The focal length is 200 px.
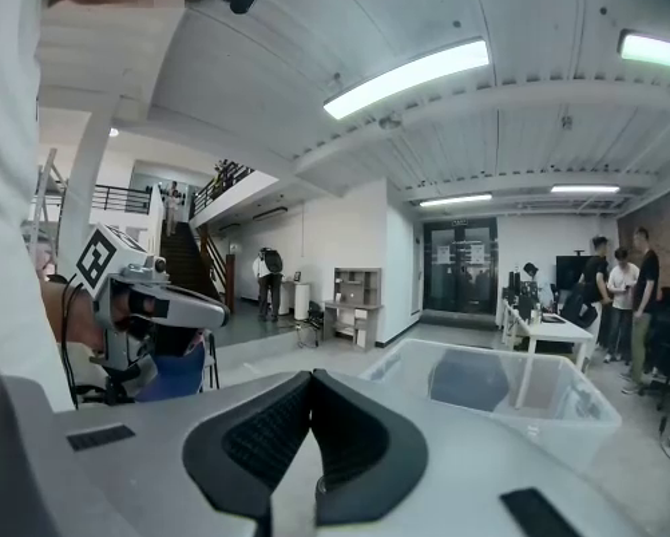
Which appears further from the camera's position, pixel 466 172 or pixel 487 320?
pixel 487 320

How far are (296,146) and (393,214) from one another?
202.7 cm

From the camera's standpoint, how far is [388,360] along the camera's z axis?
2.038 ft

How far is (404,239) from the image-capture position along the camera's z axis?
155.65 inches

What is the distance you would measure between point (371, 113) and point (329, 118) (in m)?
0.46

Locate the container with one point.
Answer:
[518,402]

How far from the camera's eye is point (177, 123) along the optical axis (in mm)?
1536

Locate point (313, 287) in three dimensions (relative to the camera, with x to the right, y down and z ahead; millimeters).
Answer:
(-447, 393, 4181)

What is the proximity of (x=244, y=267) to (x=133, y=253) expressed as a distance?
6258 mm

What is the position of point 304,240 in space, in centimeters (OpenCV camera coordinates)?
(-68.0, -62.9, 441.0)

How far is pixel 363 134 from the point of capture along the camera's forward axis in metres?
2.07

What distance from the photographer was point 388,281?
334.1 centimetres

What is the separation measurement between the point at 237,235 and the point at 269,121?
16.421 feet

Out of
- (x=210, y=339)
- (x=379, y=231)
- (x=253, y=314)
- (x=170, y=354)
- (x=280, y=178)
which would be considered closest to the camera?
(x=170, y=354)

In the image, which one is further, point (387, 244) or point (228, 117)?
point (387, 244)

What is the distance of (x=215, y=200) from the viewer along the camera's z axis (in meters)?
4.57

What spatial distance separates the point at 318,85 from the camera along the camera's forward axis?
1.49 meters

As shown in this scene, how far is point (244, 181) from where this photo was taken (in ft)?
11.98
